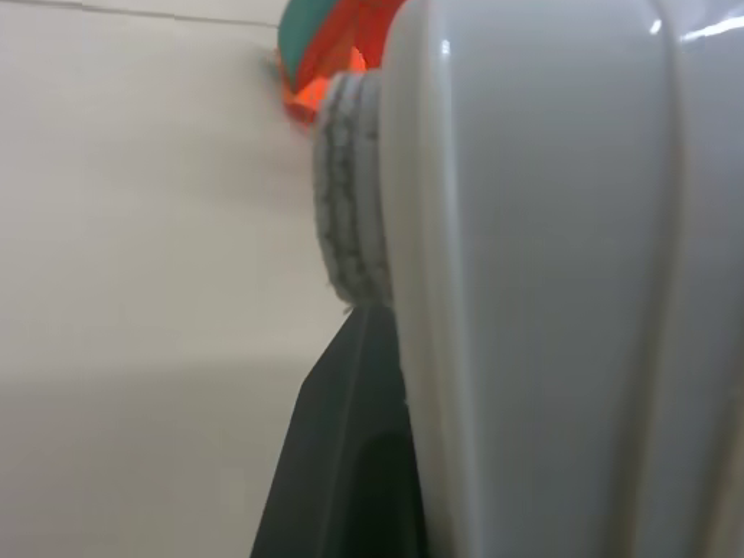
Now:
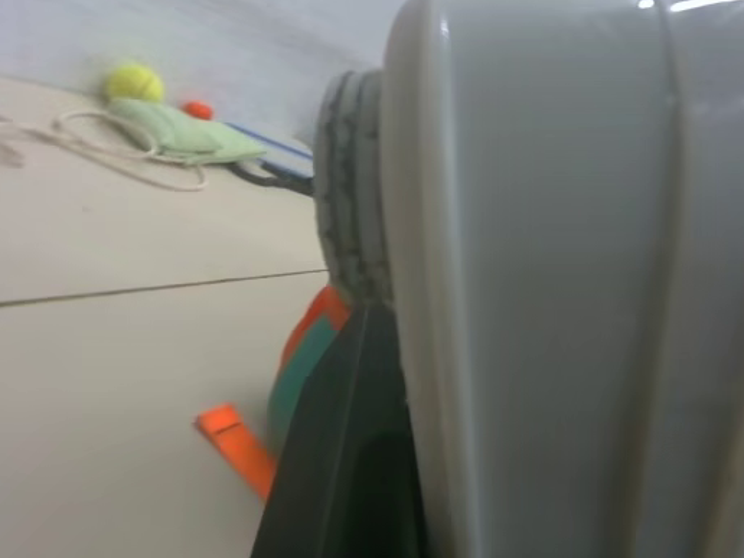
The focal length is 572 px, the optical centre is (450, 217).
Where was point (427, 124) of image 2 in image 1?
moved
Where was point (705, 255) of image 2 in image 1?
on the gripper
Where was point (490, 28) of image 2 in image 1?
moved
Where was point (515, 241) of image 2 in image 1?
moved
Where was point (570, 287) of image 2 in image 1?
moved
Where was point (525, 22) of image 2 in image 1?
moved
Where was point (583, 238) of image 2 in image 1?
moved
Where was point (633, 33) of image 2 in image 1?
moved
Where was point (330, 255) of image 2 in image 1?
on the gripper
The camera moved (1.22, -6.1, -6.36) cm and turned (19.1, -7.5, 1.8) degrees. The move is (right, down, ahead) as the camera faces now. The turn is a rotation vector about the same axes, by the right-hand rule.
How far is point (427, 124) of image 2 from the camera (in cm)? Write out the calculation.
In image 1: it moved, so can't triangulate
Estimated depth ≈ 5.3 cm
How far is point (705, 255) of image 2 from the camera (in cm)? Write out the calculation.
In image 1: it moves with the camera, so can't triangulate
Estimated depth ≈ 5.4 cm
